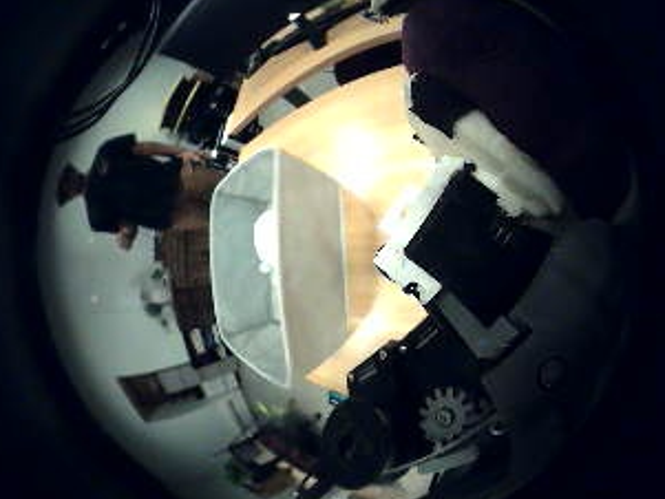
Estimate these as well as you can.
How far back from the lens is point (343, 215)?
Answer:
0.313 meters.
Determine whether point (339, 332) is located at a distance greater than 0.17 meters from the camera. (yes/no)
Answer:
Yes.
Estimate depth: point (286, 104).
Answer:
1.685 meters.
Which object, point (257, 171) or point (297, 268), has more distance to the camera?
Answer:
Point (257, 171).
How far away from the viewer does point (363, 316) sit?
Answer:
0.300 meters.
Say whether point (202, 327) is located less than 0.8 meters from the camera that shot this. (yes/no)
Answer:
No.
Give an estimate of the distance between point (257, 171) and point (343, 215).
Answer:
0.178 meters.
